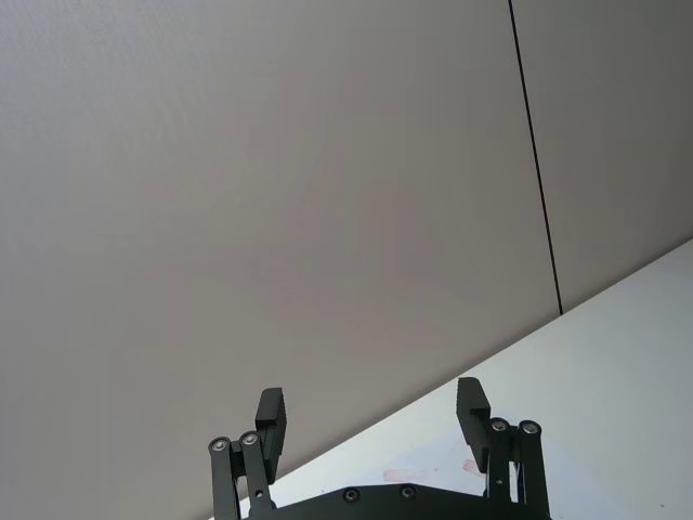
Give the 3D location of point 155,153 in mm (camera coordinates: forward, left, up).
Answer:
(316, 144, 75)

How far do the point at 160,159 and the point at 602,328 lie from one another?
47.8 centimetres

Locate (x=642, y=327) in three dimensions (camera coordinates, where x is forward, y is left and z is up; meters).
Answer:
(0.460, -0.321, -0.081)

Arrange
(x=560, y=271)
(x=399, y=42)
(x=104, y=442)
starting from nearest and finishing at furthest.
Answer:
(x=104, y=442), (x=399, y=42), (x=560, y=271)

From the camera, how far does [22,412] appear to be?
30.0cm

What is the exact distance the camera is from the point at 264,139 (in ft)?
1.146

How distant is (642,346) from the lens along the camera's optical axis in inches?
17.01

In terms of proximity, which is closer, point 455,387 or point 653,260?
point 455,387

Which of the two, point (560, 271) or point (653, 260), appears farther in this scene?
point (653, 260)

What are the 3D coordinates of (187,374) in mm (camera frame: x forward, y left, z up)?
(346, 131, -98)

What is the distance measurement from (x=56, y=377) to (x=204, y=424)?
116 millimetres

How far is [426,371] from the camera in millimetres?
449

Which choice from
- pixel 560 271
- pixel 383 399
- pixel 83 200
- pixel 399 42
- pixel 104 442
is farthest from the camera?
pixel 560 271

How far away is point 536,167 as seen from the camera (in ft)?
1.576

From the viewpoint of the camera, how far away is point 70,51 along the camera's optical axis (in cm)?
28.6

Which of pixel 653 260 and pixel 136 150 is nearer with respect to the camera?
pixel 136 150

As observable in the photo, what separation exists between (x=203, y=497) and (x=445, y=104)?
0.423 meters

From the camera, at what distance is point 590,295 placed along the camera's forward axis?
54.8 cm

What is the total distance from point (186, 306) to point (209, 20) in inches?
8.69

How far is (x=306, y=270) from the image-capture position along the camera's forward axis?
37.9cm

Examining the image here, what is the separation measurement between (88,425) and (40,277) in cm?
11.7

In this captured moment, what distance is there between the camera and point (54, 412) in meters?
0.308

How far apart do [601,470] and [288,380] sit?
25.6 centimetres
